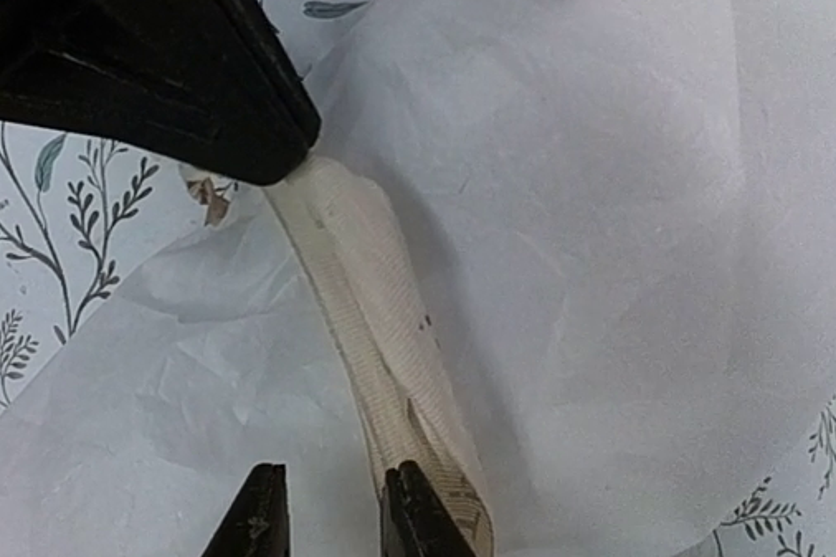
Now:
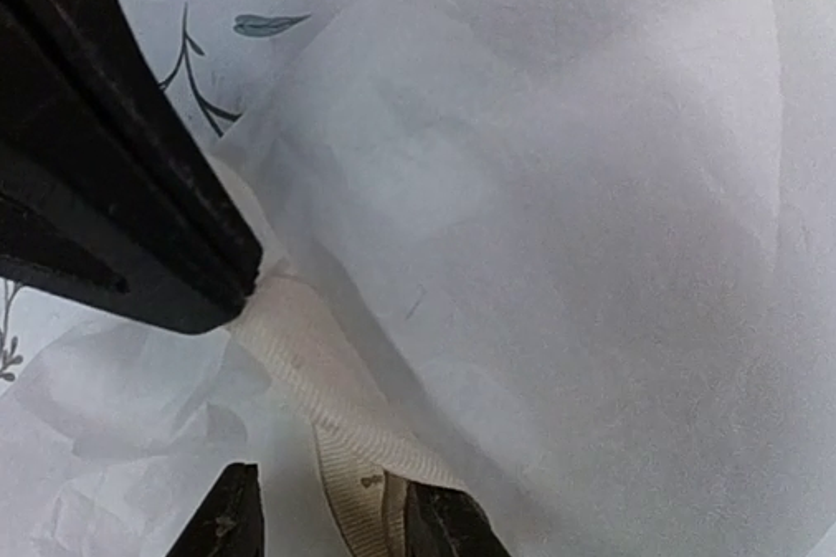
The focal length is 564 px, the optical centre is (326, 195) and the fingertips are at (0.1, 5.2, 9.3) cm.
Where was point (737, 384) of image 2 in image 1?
[717, 227]
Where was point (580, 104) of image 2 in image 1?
[579, 23]
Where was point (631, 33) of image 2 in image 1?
out of view
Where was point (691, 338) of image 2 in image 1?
[677, 191]
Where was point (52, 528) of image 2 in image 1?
[156, 384]
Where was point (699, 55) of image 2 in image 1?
out of view
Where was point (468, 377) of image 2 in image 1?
[507, 236]
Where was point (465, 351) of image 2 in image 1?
[504, 214]
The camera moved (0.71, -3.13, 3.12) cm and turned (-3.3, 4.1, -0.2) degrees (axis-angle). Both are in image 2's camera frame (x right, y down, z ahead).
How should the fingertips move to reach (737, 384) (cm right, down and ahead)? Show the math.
Same point in image 1: (717, 227)
Lens distortion: too large to triangulate
Depth by eye ~ 7.8 cm
Right of the camera ~ 7.3 cm
Down from the camera ~ 3.4 cm
From the fingertips = (right, down, depth) - fingertips = (7.3, 3.4, 7.8) - (0.1, 5.2, 9.3) = (7.2, -1.8, -1.5) cm
Between the fingers? no
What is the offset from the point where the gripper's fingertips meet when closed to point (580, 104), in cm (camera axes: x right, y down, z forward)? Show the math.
Same point in image 1: (579, 23)
Lens distortion: too large to triangulate
Depth by eye ~ 9.0 cm
Right of the camera ~ 4.4 cm
Down from the camera ~ -1.6 cm
From the fingertips = (right, down, depth) - fingertips = (4.4, -1.6, 9.0) - (0.1, 5.2, 9.3) = (4.3, -6.8, -0.3) cm
Between the fingers? no
